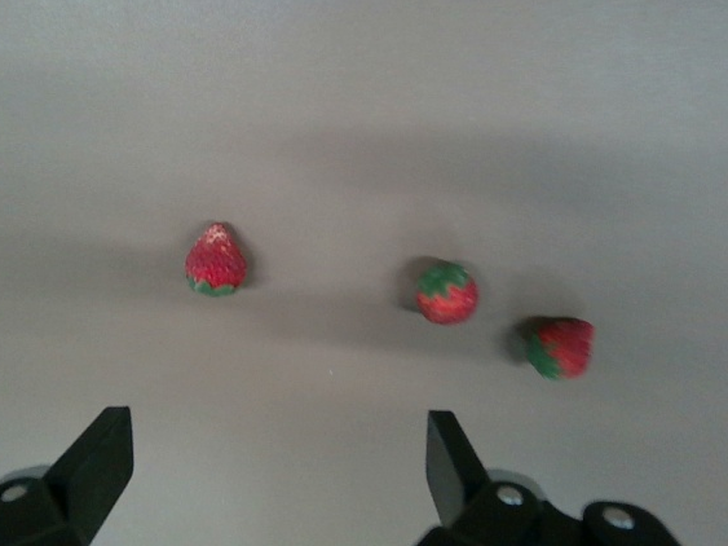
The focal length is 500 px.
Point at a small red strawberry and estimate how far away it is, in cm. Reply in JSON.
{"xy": [215, 264], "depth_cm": 25.4}
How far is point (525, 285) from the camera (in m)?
0.281
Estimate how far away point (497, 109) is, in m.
0.249
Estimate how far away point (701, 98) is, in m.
0.245
